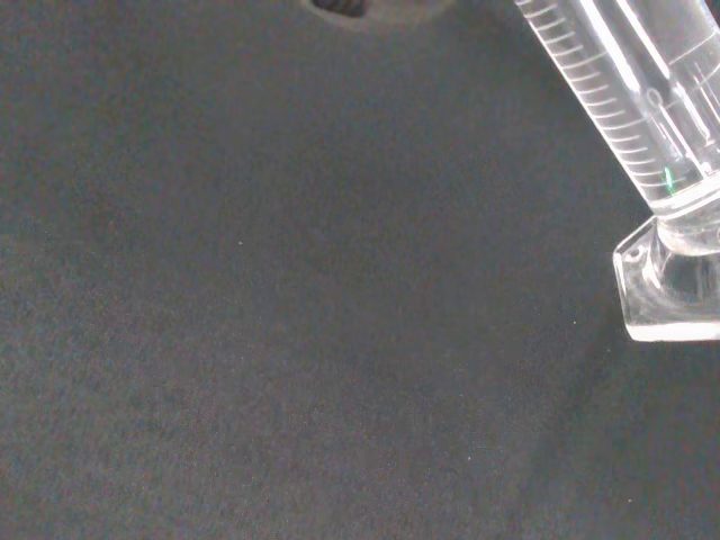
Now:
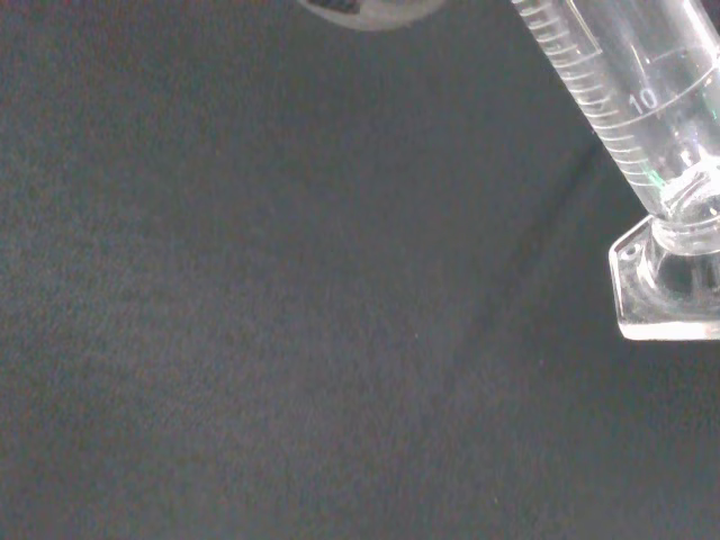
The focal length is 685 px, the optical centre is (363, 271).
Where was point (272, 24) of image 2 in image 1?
[300, 113]
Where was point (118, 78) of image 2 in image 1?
[141, 167]
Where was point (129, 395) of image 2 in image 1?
[131, 519]
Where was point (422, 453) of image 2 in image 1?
out of view
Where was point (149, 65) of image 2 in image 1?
[173, 155]
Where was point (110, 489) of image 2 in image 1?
out of view
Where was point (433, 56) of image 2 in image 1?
[473, 142]
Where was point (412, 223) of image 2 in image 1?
[458, 322]
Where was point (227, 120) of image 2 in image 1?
[252, 209]
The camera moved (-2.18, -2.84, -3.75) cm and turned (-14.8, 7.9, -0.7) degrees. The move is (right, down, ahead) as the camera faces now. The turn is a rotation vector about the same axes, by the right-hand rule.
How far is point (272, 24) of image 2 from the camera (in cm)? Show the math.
Same point in image 1: (300, 113)
Lens distortion: small
Without the rotation = (300, 113) rotated by (14.8, -7.9, 0.7) degrees = (194, -98)
Disparity in y = -98 - 24 = -122 px
Pixels from centre = -98 - 271 = -369 px
Depth = (focal length × move down - pixels from centre × move ahead) / disparity = (685 × (-2.84) - (-369) × (-3.75)) / (-122) = (-1945.4 - 1383.75) / (-122) = -3329.15 / (-122) = 27.3 cm
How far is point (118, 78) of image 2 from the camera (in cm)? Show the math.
Same point in image 1: (141, 167)
Lens distortion: small
Without the rotation = (141, 167) rotated by (14.8, -7.9, 0.7) degrees = (10, -43)
Disparity in y = -43 - 78 = -121 px
Pixels from centre = -43 - 271 = -314 px
Depth = (focal length × move down - pixels from centre × move ahead) / disparity = (685 × (-2.84) - (-314) × (-3.75)) / (-121) = (-1945.4 - 1177.5) / (-121) = -3122.9 / (-121) = 25.8 cm
